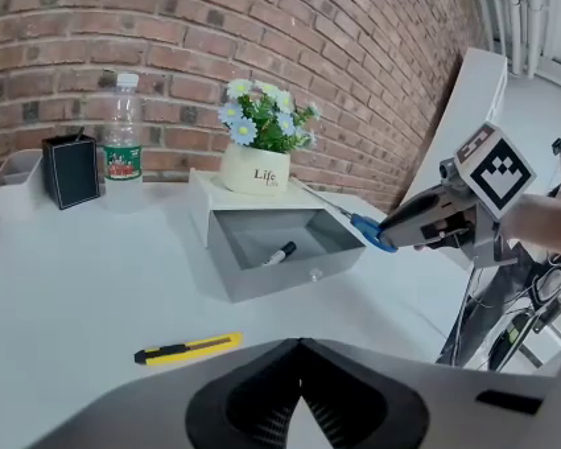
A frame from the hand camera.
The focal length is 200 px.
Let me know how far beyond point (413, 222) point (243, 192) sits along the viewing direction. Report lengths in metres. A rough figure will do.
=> 0.12 m.
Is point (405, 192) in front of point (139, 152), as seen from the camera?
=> No.
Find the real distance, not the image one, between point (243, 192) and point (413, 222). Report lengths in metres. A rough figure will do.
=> 0.26 m.
